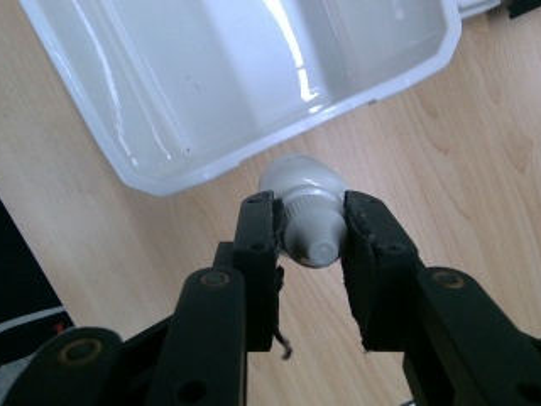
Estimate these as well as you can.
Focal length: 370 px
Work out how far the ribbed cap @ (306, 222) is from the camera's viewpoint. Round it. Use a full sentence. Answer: The z-distance from the camera to the ribbed cap @ (306, 222) is 4 inches.
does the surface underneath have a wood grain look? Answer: yes, it has a light wood grain pattern.
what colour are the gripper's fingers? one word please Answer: black
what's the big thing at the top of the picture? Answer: a white plastic tray
